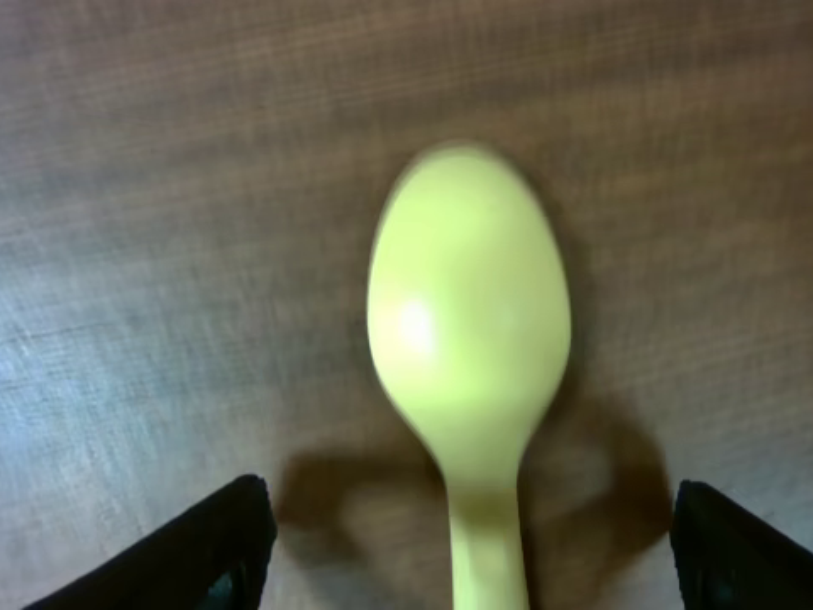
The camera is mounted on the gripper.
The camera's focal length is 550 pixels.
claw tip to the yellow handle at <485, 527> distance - 0.6cm
